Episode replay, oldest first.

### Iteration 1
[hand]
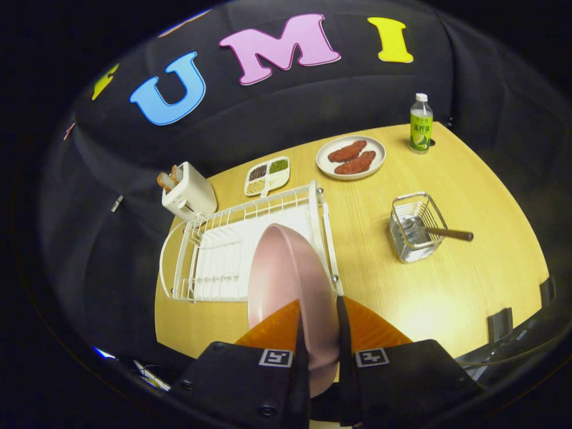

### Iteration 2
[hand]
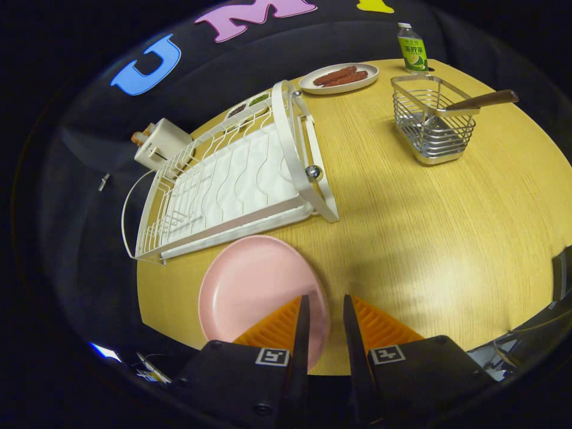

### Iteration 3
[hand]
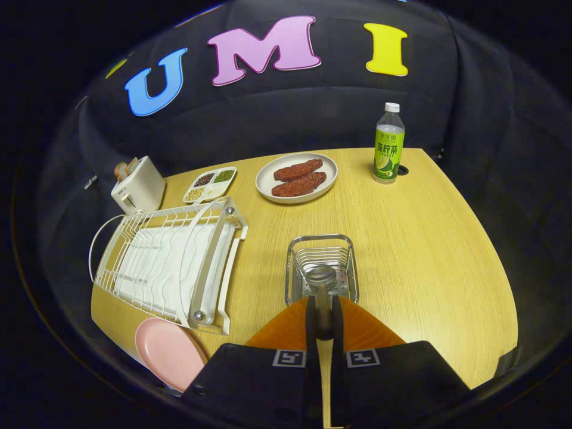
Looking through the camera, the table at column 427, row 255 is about 26.2 centimeters away.
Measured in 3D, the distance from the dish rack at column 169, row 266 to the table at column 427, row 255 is 50.9 centimeters.
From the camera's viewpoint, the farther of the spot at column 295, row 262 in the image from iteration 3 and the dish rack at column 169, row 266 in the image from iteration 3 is the dish rack at column 169, row 266 in the image from iteration 3.
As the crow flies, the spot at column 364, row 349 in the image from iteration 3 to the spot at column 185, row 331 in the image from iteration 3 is 33.6 centimeters.
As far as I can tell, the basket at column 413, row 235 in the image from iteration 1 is 32.1 centimeters from the camera.
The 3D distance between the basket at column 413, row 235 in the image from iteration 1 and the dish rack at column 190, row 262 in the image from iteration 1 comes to 60.0 centimeters.
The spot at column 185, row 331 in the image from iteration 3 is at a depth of 25.3 centimeters.
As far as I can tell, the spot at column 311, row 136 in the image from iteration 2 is 29.7 centimeters from the camera.
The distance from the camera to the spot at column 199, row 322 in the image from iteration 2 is 26.1 centimeters.
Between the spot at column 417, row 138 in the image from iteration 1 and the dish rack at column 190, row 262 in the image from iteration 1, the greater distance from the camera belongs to the dish rack at column 190, row 262 in the image from iteration 1.
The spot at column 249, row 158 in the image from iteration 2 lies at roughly 34.9 centimeters from the camera.
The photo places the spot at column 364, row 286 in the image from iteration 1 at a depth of 31.7 centimeters.
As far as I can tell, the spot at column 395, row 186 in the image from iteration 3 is 41.0 centimeters from the camera.
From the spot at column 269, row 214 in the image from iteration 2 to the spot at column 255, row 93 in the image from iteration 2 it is 66.9 centimeters.
